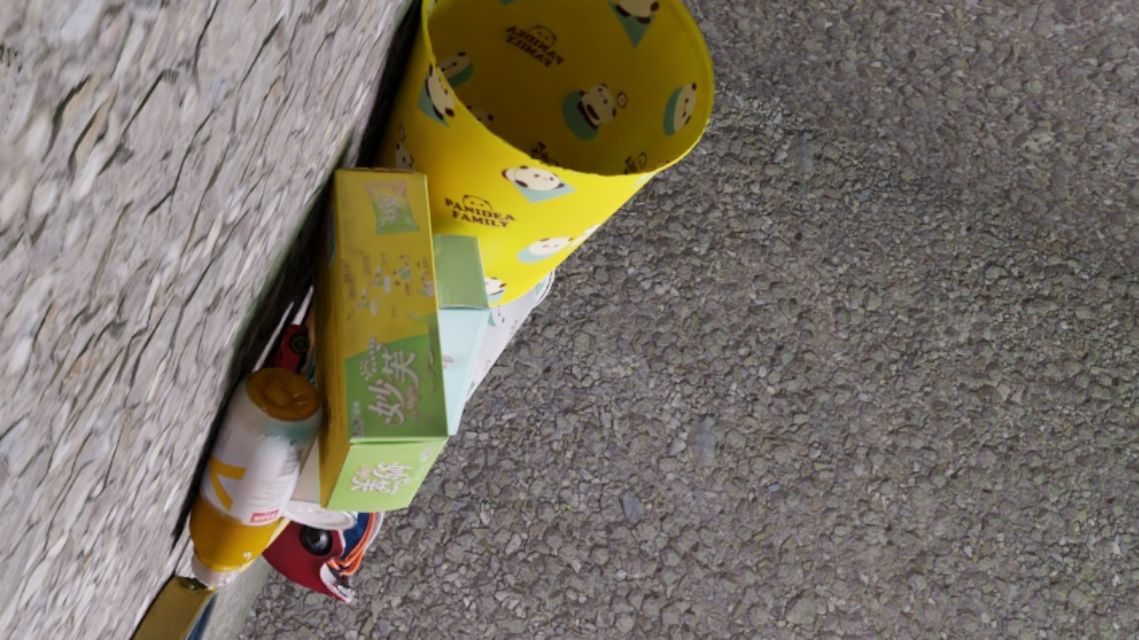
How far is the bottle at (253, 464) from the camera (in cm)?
91.0
